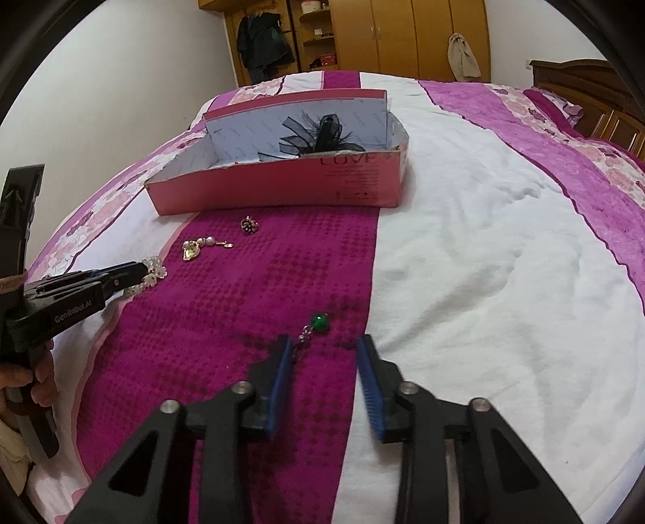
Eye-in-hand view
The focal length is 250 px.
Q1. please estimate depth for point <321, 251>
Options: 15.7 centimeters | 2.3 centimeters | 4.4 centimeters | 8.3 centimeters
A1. 15.7 centimeters

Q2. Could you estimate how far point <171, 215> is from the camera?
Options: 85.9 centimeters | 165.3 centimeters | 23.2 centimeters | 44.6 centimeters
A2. 23.2 centimeters

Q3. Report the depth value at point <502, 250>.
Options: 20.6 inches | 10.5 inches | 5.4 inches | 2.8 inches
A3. 5.4 inches

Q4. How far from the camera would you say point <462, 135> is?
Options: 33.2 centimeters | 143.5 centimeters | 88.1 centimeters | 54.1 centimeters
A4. 33.2 centimeters

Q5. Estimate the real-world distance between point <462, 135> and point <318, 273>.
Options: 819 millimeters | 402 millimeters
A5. 402 millimeters

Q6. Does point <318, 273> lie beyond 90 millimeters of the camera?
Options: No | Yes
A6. Yes

